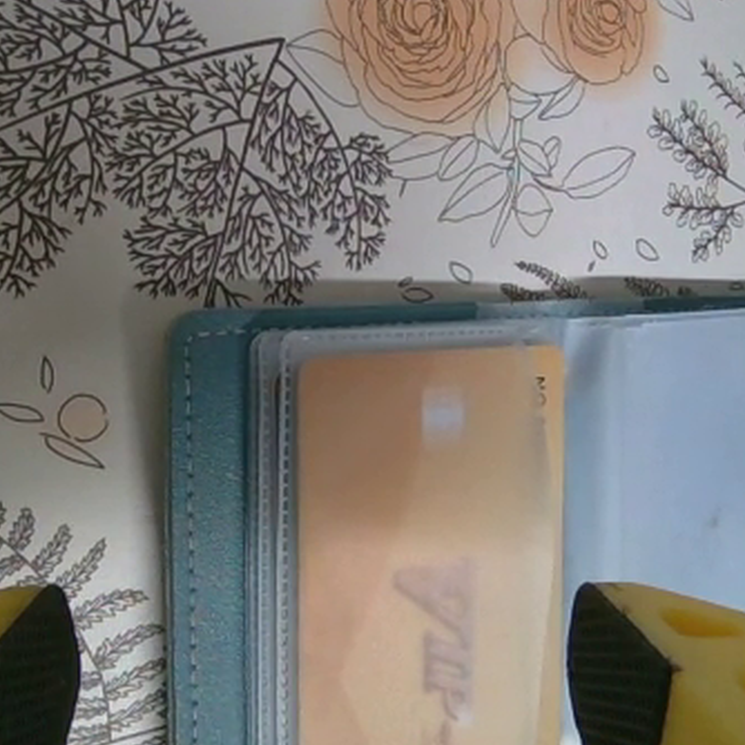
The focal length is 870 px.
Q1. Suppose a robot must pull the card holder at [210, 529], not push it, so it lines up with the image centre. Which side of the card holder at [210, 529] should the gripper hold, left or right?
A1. Right.

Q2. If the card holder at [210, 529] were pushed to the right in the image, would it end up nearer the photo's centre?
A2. Yes.

